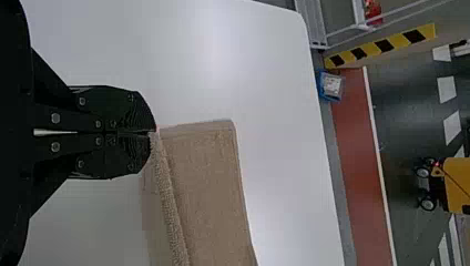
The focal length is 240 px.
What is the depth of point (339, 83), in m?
2.04
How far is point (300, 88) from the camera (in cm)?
54.8
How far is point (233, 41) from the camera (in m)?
0.44
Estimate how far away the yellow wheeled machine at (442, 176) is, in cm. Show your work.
True size ≈ 71.0 cm
Opposite edges: (442, 159), (442, 206)
Size in the image = 206 - 159 = 47 px
Distance from the camera = focal length * true size / size in the image = 240 * 71.0 / 47 = 362.6 cm
